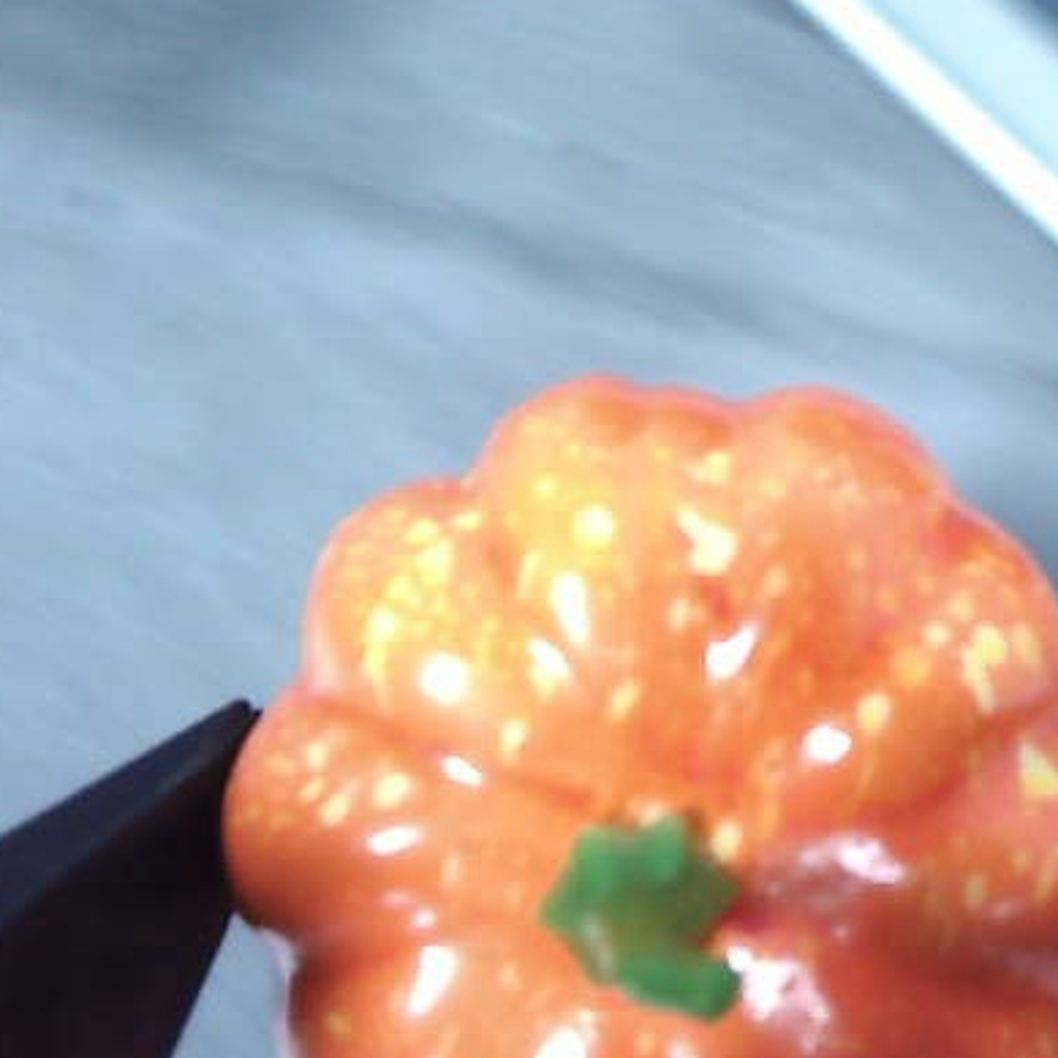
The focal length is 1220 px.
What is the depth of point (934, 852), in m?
0.09
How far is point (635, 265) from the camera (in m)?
0.31
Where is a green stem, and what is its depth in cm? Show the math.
Pixel: (645, 909)
Opposite edges: (545, 922), (722, 916)
Size in the image = √((722 − 545)² + (922 − 916)²) = 177 px
Physical size ≈ 1.3 cm
Distance = focal length × physical size / size in the image = 1220 × 1.3 / 177 = 9.0 cm
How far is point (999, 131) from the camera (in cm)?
28.2
